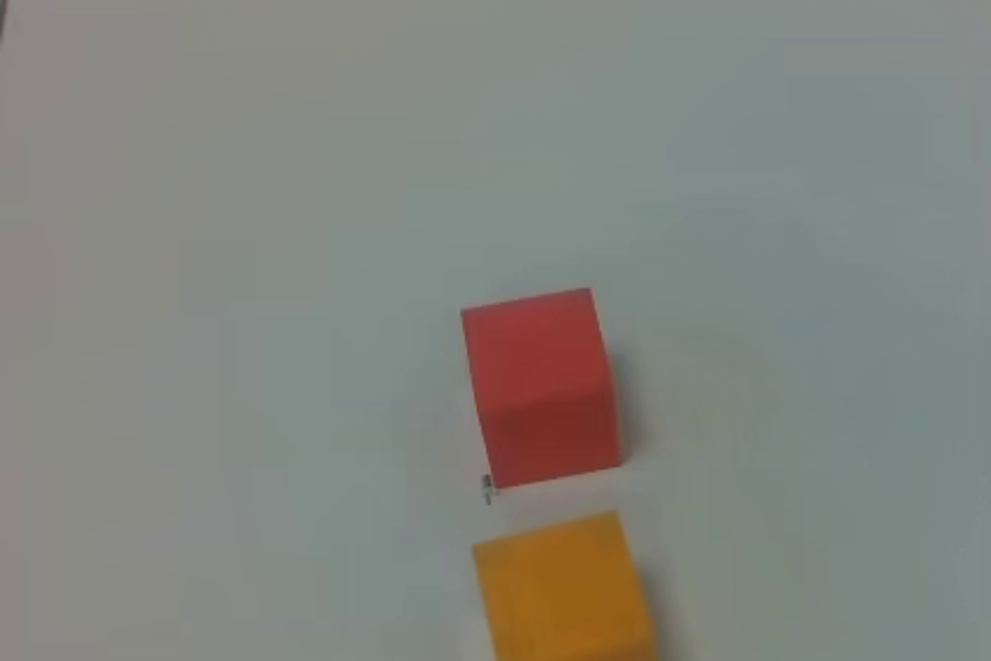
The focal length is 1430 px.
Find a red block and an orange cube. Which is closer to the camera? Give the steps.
Red block: pixel (541, 369), depth ≈ 42.1 cm
Orange cube: pixel (567, 612), depth ≈ 37.4 cm
Compare the depths: 37.4 < 42.1
Closer to the camera: orange cube
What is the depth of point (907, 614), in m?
0.419
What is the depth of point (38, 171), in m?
0.559
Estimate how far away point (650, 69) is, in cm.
58.6
